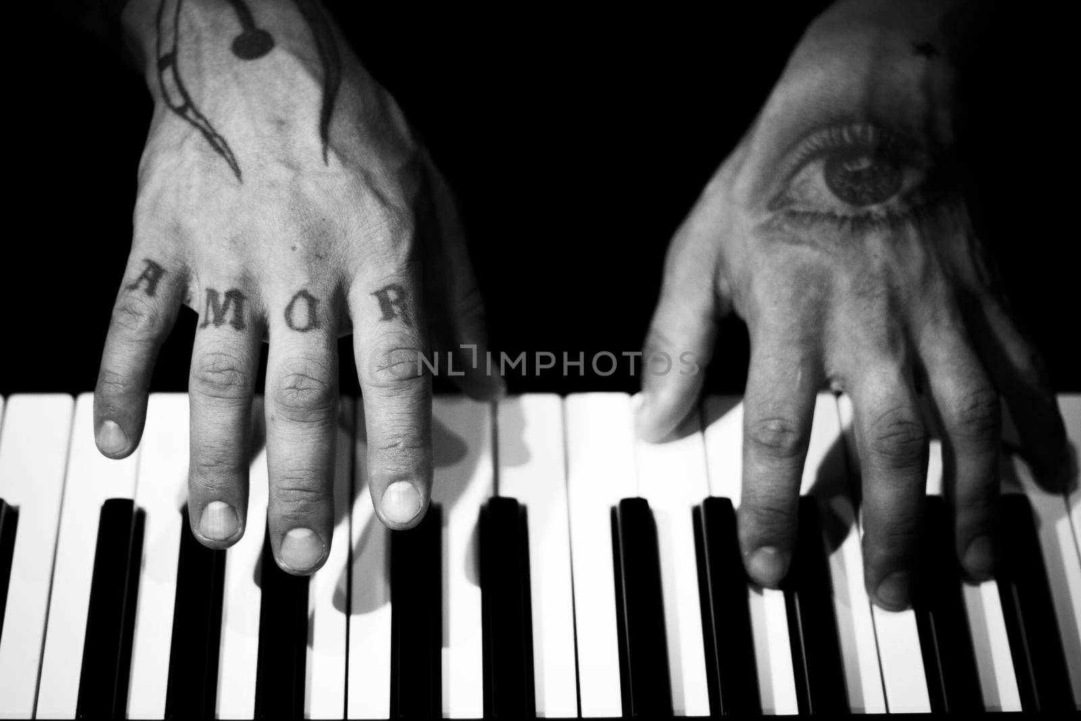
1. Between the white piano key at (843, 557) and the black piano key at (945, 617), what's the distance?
3.5 cm
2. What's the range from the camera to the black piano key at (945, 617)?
The black piano key at (945, 617) sits about 35.0 cm away.
